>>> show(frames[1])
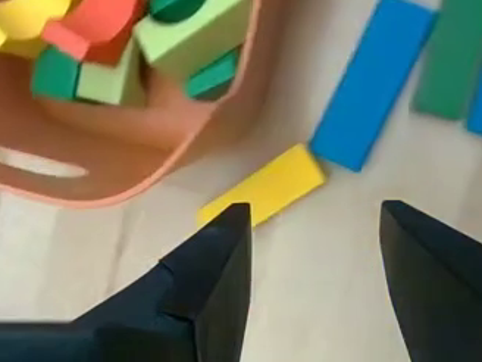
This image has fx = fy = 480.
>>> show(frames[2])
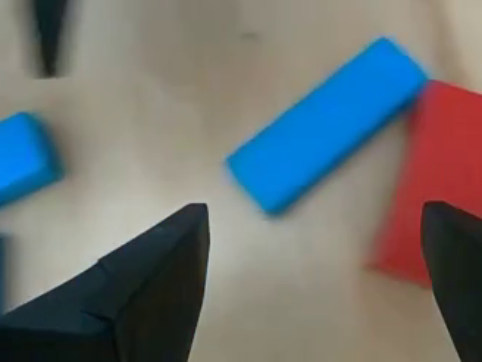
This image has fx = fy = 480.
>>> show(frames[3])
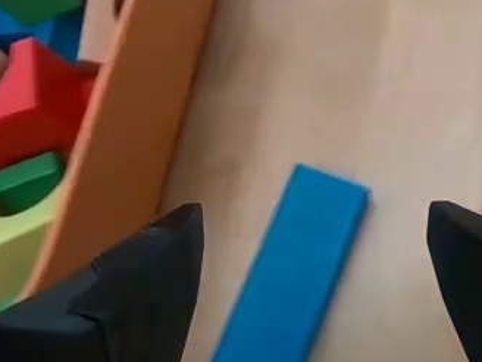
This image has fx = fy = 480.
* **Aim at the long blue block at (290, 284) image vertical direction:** Down.
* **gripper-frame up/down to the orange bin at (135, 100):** 1.8 centimetres up.
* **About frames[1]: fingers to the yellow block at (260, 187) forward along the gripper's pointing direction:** 14.2 centimetres.
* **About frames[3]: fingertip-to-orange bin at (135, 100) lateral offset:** 5.4 centimetres left.
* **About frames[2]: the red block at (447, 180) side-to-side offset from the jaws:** 4.2 centimetres right.
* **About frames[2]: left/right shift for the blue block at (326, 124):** 0.9 centimetres right.
